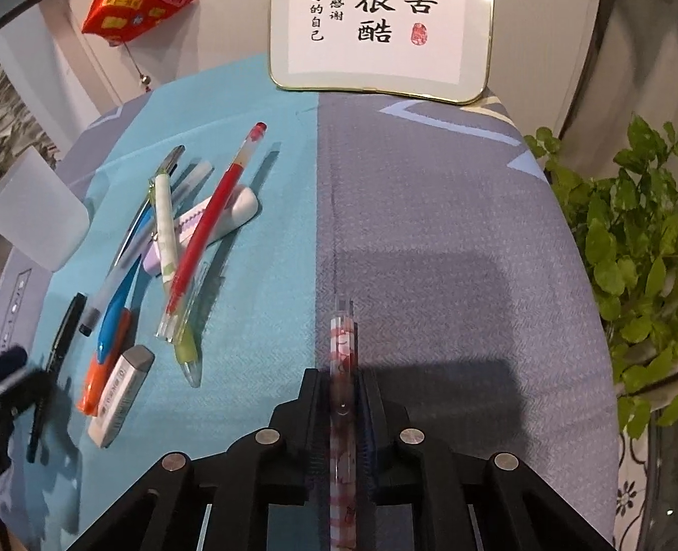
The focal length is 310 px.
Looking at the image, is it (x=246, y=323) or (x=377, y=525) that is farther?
(x=246, y=323)

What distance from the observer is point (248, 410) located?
0.406 ft

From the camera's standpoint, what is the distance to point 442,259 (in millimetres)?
148

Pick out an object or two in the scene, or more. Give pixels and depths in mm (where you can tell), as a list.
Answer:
- cloth (445,206): 164 mm
- red-and-white patterned pen (343,371): 120 mm
- framed calligraphy plaque (379,20)

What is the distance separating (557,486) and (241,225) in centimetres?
21.4

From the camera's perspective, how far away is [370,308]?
0.462 ft

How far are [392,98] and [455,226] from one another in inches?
5.49

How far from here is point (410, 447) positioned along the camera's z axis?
2.75 inches

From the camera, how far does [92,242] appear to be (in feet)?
0.652

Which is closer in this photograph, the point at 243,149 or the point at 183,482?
the point at 183,482

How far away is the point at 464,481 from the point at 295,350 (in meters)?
0.092

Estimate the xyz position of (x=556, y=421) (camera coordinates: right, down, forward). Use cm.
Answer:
(9.7, 6.3, 10.1)

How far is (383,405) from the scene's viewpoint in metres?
0.094

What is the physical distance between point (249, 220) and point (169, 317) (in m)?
0.076

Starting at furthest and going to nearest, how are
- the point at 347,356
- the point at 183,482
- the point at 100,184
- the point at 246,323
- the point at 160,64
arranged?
the point at 160,64 → the point at 100,184 → the point at 246,323 → the point at 347,356 → the point at 183,482

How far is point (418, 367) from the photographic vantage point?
0.124 meters

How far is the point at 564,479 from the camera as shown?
0.281ft

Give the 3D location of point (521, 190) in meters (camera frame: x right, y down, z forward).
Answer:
(0.113, -0.055, 0.164)
